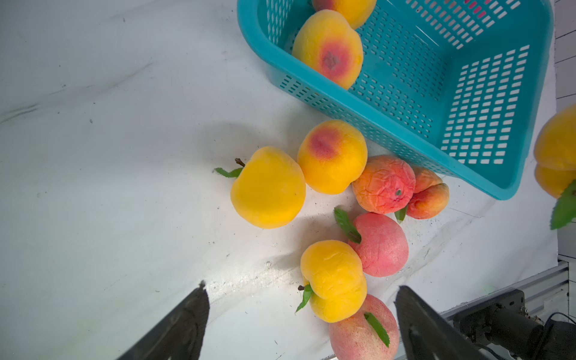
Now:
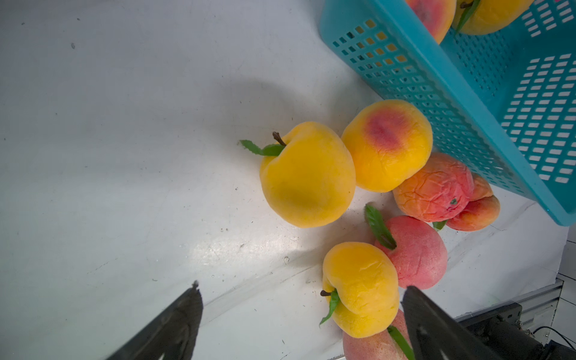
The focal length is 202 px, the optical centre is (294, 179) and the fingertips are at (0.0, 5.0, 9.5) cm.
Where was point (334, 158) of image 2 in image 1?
[278, 171]
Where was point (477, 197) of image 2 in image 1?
[425, 187]
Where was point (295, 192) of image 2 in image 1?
[250, 199]
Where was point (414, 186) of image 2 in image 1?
[364, 185]
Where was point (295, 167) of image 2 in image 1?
[248, 180]
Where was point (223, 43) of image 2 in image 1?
[197, 100]
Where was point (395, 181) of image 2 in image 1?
[339, 182]
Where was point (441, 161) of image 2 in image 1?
[383, 161]
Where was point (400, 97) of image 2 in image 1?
[339, 116]
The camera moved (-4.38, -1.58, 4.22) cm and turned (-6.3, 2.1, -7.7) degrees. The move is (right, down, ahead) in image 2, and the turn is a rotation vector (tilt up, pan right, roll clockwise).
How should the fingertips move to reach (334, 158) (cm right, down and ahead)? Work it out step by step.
Same point in image 1: (278, 171)
Lens distortion: small
With the camera's turn undone = (278, 171) rotated by (6.3, -2.1, 7.7) degrees = (273, 146)
Shift in x = 273 - 334 = -61 px
Pixels from centre = 273 - 294 = -21 px
Depth = (focal length · move right - pixels from centre · move ahead) / shift = (202 · (-4.38) - (-21) · 4.22) / (-61) = (-884.76 - (-88.62)) / (-61) = -796.14 / (-61) = 13.1 cm
Right of the camera = (x - centre x) · depth / focal length = (334 - 294) · 13.1 / 202 = 2.6 cm
Down from the camera = (y - centre y) · depth / focal length = (158 - 179) · 13.1 / 202 = -1.4 cm
From the fingertips = (right, down, depth) - fingertips = (2.6, -1.4, 13.1) - (0.0, 5.0, 9.5) = (2.6, -6.4, 3.6) cm
Would the fingertips close on that exact spot? no
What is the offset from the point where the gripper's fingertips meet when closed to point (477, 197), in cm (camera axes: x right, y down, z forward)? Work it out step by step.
Same point in image 1: (425, 187)
Lens distortion: small
With the camera's turn undone = (425, 187) rotated by (6.3, -2.1, 7.7) degrees = (414, 181)
Shift in x = 414 - 477 = -63 px
Pixels from centre = 414 - 294 = 120 px
Depth = (focal length · move right - pixels from centre · move ahead) / shift = (202 · (-4.38) - 120 · 4.22) / (-63) = (-884.76 - 506.4) / (-63) = -1391.16 / (-63) = 22.1 cm
Right of the camera ≈ 20.0 cm
Down from the camera ≈ 1.8 cm
From the fingertips = (right, down, depth) - fingertips = (20.0, 1.8, 22.1) - (0.0, 5.0, 9.5) = (20.0, -3.2, 12.6) cm
Would the fingertips close on that exact spot? no
